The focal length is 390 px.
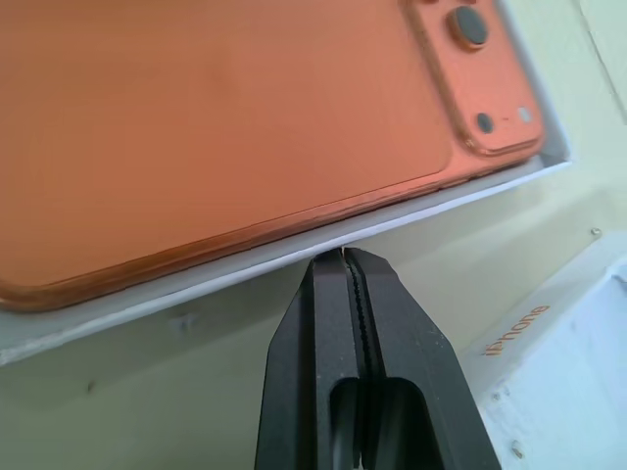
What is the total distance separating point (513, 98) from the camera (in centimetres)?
13.6

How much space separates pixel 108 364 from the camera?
86mm

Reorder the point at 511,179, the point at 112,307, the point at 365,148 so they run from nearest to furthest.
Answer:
the point at 112,307, the point at 365,148, the point at 511,179

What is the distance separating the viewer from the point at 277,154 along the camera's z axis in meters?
0.09

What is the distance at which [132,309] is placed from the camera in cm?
7.1

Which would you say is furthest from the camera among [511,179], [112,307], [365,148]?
[511,179]

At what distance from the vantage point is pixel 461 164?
0.12 m

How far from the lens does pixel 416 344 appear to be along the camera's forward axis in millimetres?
64

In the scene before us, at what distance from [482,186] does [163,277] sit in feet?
0.33

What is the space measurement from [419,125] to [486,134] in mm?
27

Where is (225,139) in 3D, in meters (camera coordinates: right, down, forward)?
(-0.019, -0.022, 0.088)

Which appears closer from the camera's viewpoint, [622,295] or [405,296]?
[405,296]

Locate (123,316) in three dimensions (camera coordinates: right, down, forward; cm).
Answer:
(-3.4, 1.5, 7.0)

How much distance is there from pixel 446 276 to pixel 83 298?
108mm

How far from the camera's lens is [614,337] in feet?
0.52

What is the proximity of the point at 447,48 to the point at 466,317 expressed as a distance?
0.09 m

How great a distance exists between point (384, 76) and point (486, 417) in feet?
0.35

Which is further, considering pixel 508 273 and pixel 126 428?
pixel 508 273

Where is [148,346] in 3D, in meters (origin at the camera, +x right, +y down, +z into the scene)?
(-0.038, 0.026, 0.091)

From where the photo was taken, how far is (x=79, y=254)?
72mm

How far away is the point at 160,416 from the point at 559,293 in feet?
0.48

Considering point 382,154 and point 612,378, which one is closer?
point 382,154

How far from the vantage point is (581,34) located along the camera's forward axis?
0.726ft
